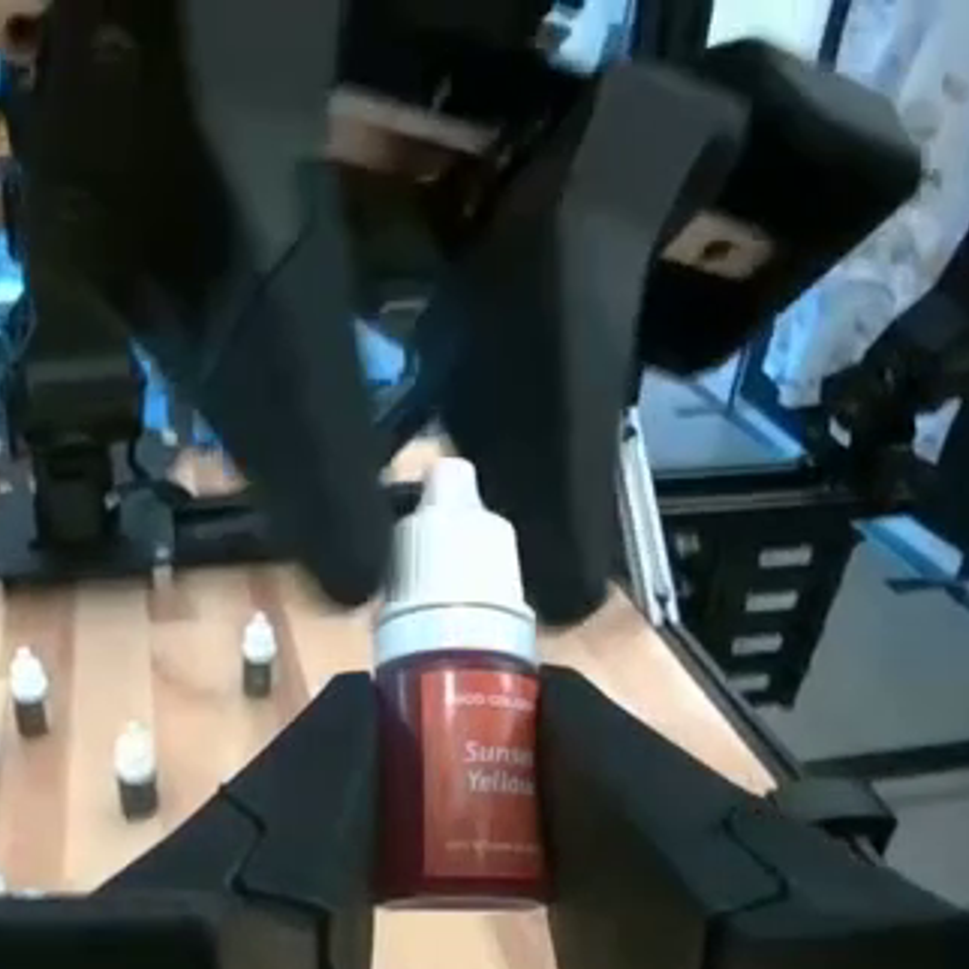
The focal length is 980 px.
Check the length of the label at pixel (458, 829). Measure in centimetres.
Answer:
Around 2.0 centimetres.
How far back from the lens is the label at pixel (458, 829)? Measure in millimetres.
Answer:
Around 90 millimetres.
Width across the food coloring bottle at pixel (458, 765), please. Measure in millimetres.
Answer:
Around 17 millimetres.
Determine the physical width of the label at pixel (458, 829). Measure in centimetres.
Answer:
Around 1.1 centimetres.
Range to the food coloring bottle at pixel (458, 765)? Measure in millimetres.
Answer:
Around 93 millimetres.
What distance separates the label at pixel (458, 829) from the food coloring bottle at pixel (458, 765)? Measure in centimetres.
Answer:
Around 0.6 centimetres.
